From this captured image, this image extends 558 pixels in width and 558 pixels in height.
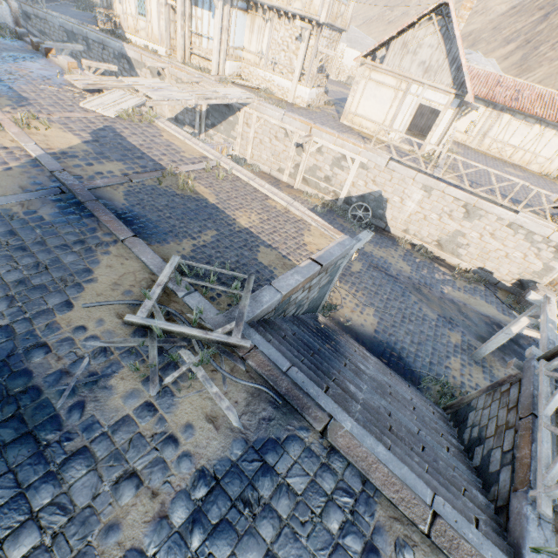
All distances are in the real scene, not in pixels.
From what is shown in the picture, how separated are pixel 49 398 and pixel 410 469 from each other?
449cm

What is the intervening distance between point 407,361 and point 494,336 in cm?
302

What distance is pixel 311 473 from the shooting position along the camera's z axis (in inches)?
127

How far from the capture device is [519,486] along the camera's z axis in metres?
3.83

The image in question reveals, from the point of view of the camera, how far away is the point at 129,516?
103 inches

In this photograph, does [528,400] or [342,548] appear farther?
[528,400]

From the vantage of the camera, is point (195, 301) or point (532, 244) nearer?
point (195, 301)

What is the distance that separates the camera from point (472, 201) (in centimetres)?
1262

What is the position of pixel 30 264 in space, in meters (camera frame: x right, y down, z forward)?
(-3.88, -0.22, 4.34)

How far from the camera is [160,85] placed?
40.8ft

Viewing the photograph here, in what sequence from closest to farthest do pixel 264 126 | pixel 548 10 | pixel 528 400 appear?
pixel 528 400, pixel 264 126, pixel 548 10

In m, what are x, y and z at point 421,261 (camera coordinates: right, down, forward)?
(7.09, -0.89, 13.88)

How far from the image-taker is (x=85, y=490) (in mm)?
2668

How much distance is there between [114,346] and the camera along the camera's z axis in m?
3.74

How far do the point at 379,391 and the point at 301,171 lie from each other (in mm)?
13099

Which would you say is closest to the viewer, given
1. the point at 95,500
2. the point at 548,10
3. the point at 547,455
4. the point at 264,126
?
the point at 95,500

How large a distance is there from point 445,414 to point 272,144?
15.0 metres

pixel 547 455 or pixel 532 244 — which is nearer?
pixel 547 455

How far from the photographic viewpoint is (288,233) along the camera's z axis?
679 cm

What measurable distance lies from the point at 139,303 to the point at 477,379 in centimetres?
1040

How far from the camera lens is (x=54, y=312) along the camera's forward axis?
388 centimetres

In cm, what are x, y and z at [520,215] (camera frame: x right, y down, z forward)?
(1047, -275, 1212)

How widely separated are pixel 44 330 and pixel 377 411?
16.8 feet
